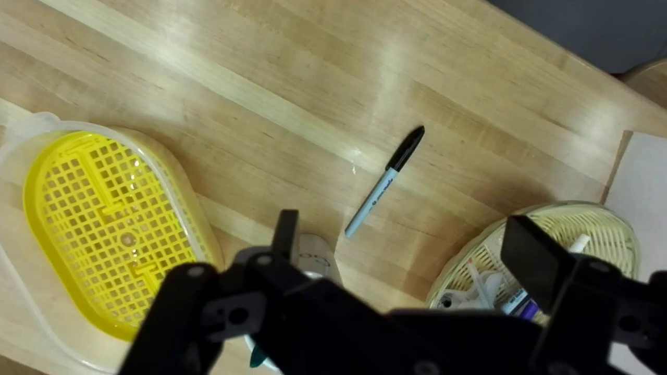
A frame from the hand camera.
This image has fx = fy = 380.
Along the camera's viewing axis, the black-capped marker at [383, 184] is 40.0 cm out.
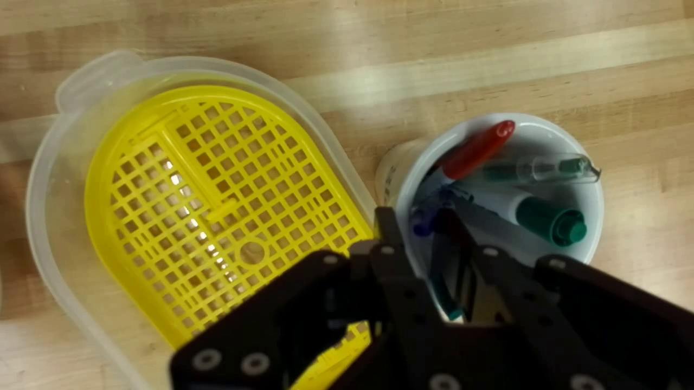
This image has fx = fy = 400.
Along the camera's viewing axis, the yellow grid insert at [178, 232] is 27.2 cm out.
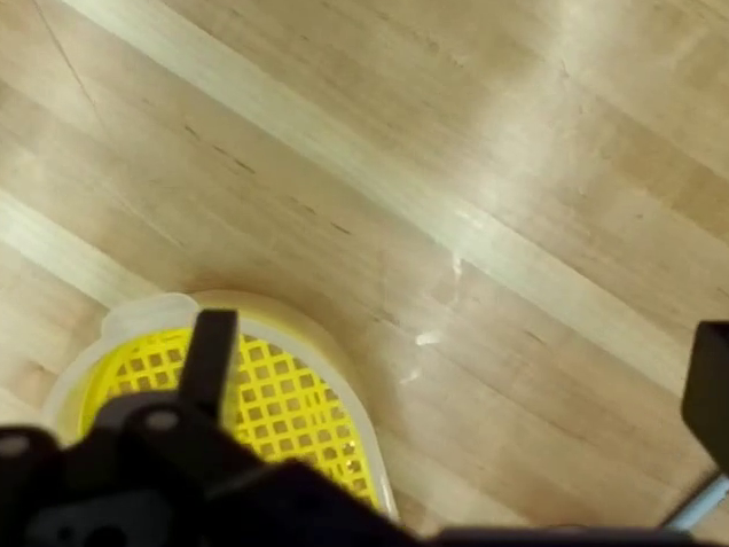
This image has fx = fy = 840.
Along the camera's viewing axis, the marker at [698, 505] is 46.6 cm out.
